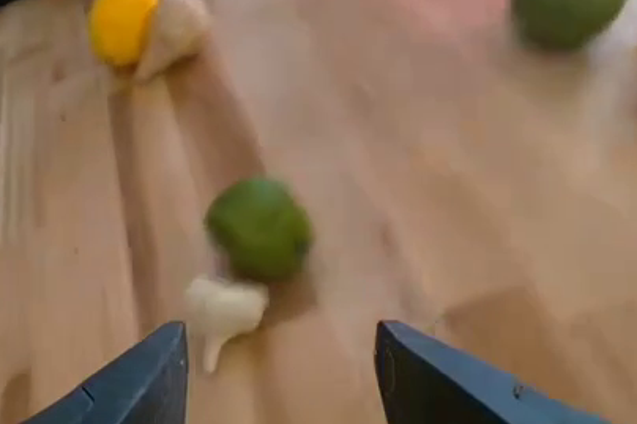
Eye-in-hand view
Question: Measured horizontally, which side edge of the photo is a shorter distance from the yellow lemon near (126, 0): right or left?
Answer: left

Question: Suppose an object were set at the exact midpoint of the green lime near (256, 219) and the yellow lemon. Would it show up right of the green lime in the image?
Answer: no

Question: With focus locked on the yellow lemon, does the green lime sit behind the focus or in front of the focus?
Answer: in front of the focus

